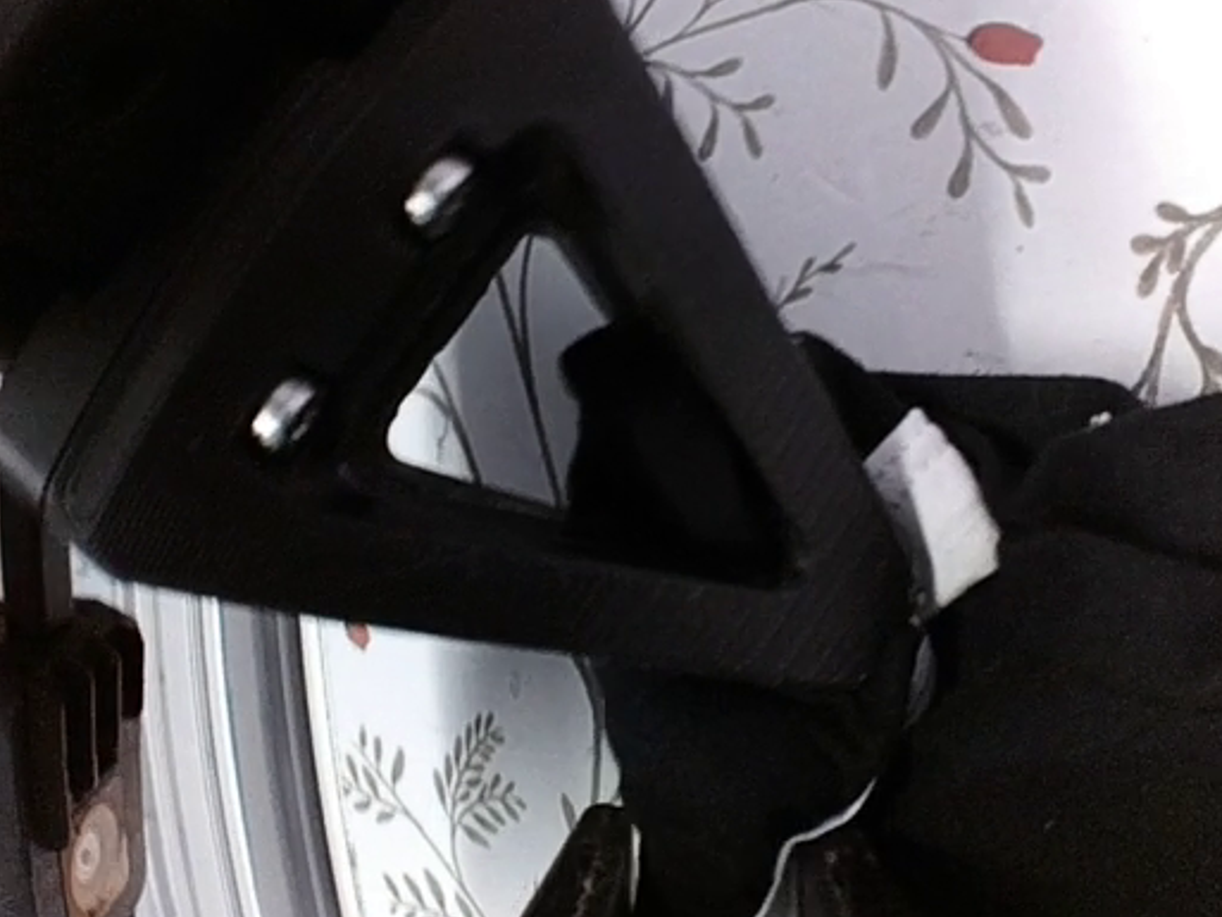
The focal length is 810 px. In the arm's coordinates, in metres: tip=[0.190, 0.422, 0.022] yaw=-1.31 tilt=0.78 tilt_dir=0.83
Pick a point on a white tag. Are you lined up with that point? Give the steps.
White tag: at (937, 508)
Where the gripper would land if it went straight down: (714, 832)
Offset right in the image ≈ 0.028 m
Offset up in the image ≈ 0.040 m
Image right, in the arm's axes = (cos(yaw), sin(yaw)) = (cos(-1.31), sin(-1.31)) = (0.258, -0.966)
Image up, in the arm's axes = (-sin(yaw), cos(yaw)) = (0.966, 0.258)
Move = offset right * image right + offset up * image up = 0.028 * (0.258, -0.966) + 0.040 * (0.966, 0.258) = (0.046, -0.017) m
Goal = tip + move = (0.190, 0.422) + (0.046, -0.017) = (0.236, 0.405) m
Length of the move = sqrt(0.046^2 + (-0.017)^2) = 0.049 m
Lined up (within 0.02 m)? 0.049 >= 0.02, so no
